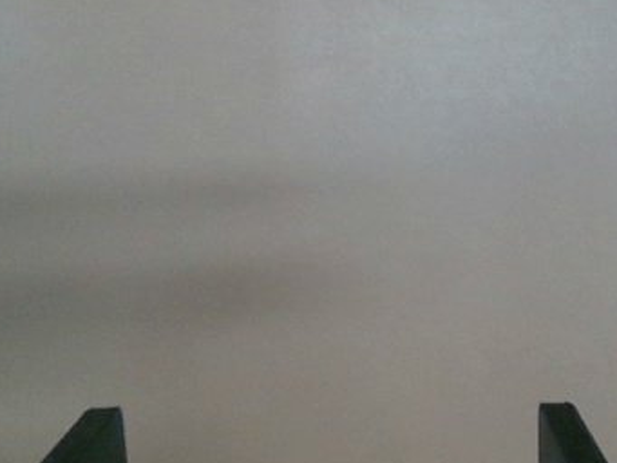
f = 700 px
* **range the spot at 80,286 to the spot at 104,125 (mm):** 146
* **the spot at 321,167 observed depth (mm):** 620
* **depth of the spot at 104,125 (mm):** 627
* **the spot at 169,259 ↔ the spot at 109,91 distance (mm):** 157
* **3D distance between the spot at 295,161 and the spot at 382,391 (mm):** 225
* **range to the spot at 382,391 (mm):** 655
